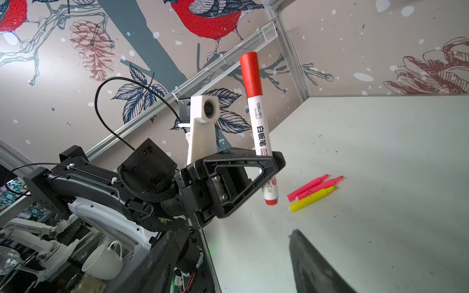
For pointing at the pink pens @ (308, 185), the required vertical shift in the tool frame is down.
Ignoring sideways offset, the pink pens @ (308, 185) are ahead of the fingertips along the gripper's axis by 27.3 cm.
